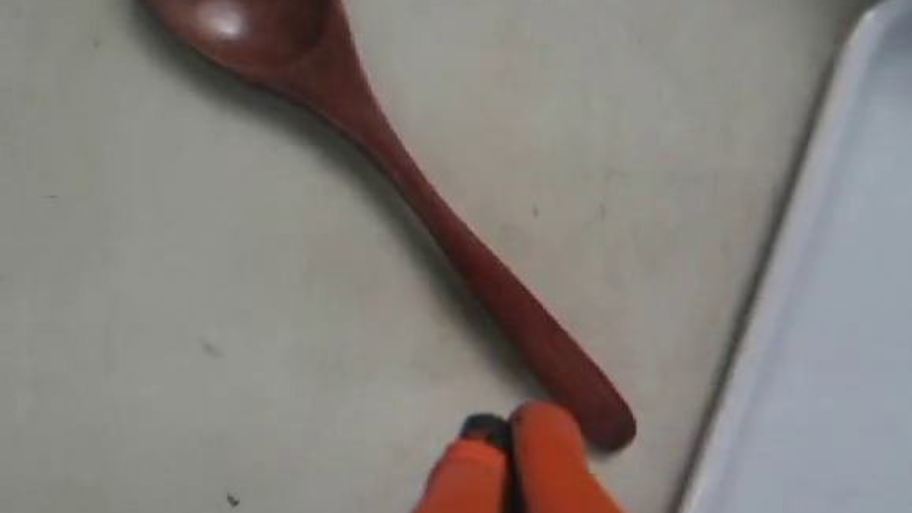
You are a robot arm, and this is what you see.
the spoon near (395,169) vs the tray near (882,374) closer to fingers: The spoon
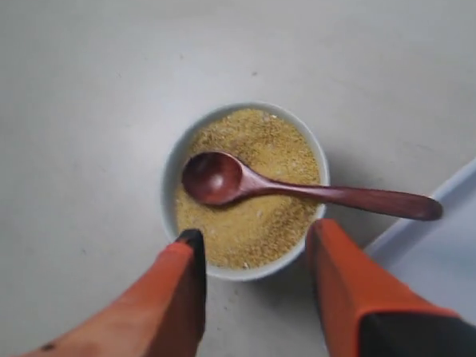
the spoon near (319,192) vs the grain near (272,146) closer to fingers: The spoon
